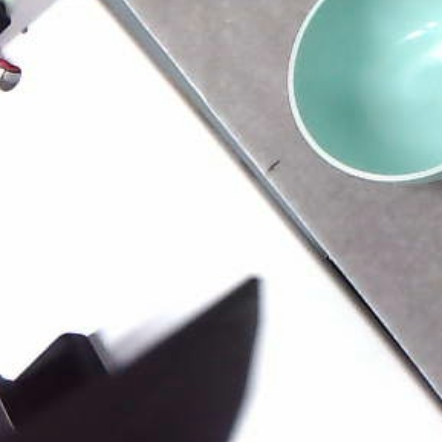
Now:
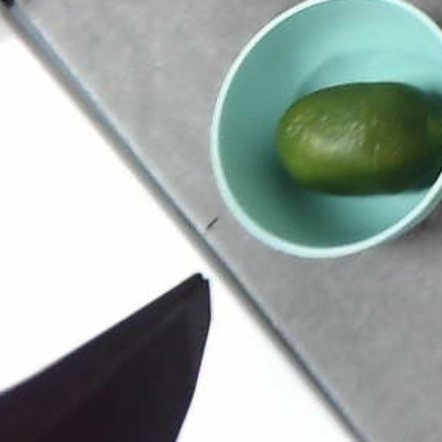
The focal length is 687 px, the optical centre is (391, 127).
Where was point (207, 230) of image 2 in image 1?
[268, 171]
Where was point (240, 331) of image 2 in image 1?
[298, 263]
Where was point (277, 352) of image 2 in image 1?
[332, 283]
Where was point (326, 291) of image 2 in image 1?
[381, 229]
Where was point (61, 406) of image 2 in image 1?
on the gripper
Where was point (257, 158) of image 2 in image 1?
[325, 99]
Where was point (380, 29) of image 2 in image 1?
out of view
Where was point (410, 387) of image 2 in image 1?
out of view
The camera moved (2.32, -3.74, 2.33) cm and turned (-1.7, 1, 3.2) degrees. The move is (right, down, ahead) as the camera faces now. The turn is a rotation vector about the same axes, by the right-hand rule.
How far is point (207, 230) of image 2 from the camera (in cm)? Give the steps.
Same point in image 1: (268, 171)
Lens distortion: small
Without the rotation = (268, 171) rotated by (1.7, -1, -3.2) degrees = (258, 158)
Parallax in y = 158 - 230 = -72 px
Pixels from centre = 158 - 127 = 31 px
Depth = (focal length · move down - pixels from centre · move ahead) / parallax = (687 · (-3.74) - 31 · 2.33) / (-72) = (-2569.38 - 72.23) / (-72) = -2641.61 / (-72) = 36.7 cm
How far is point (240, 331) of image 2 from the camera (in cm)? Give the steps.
Same point in image 1: (298, 263)
Lens distortion: small
Without the rotation = (298, 263) rotated by (1.7, -1, -3.2) degrees = (293, 248)
Parallax in y = 248 - 331 = -83 px
Pixels from centre = 248 - 127 = 121 px
Depth = (focal length · move down - pixels from centre · move ahead) / parallax = (687 · (-3.74) - 121 · 2.33) / (-83) = (-2569.38 - 281.93) / (-83) = -2851.31 / (-83) = 34.4 cm
